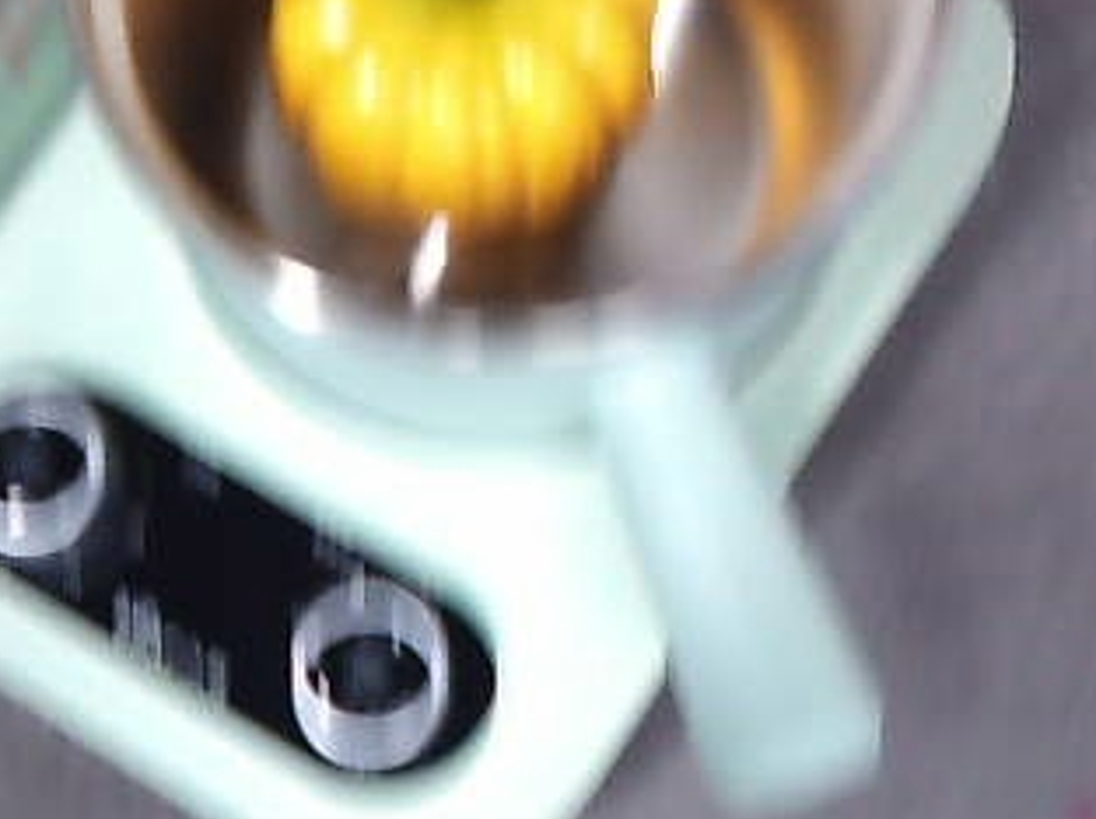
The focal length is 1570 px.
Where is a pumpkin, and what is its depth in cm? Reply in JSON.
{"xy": [467, 8], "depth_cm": 30.5}
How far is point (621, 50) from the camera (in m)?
0.30
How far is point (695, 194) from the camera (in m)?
0.31
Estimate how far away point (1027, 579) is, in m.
0.39
